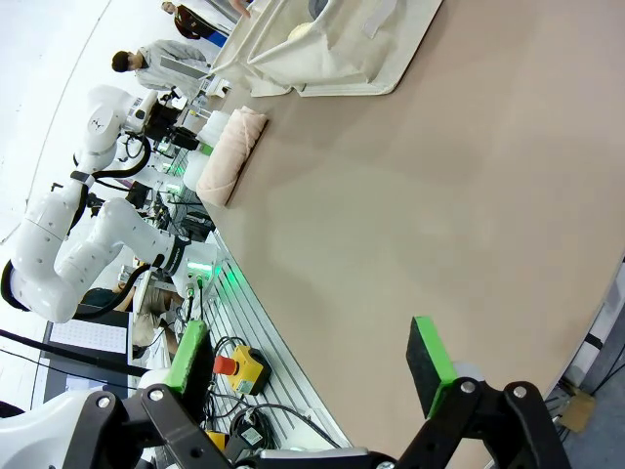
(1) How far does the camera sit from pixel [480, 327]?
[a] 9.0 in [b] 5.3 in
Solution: a
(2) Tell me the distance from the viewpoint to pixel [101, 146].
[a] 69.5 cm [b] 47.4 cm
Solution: a
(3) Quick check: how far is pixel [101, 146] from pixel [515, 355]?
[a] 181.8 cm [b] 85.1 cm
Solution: b
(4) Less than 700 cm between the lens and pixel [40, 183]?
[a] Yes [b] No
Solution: a
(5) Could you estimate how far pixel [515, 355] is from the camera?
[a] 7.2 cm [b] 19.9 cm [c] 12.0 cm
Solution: b
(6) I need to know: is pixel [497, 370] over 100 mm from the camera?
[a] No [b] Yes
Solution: b
